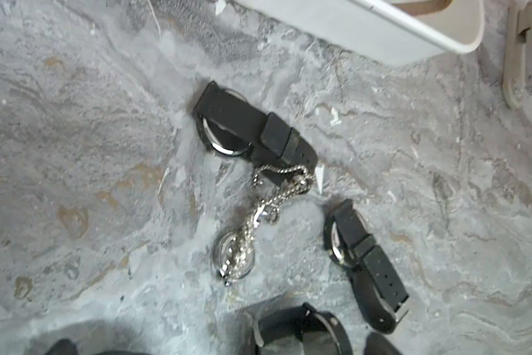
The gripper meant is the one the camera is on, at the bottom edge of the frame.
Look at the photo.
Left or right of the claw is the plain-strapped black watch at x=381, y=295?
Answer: Right for the plain-strapped black watch at x=381, y=295.
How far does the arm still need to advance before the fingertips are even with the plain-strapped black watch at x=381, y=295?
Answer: 4.4 in or so.
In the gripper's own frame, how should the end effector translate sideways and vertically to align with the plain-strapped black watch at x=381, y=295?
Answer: Shift 4.2 in to the right and 4.1 in down.
